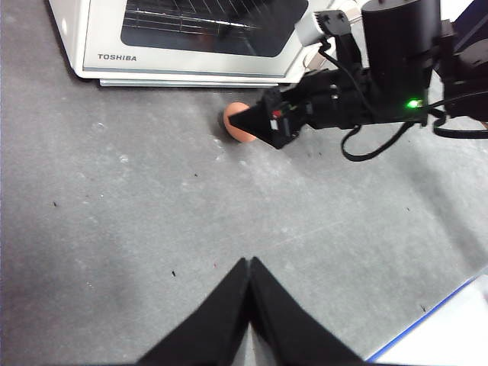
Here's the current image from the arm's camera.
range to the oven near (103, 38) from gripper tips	326 mm
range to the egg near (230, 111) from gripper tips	354 mm
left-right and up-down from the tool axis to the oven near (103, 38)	left 149 mm, then up 85 mm
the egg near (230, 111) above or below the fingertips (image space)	above
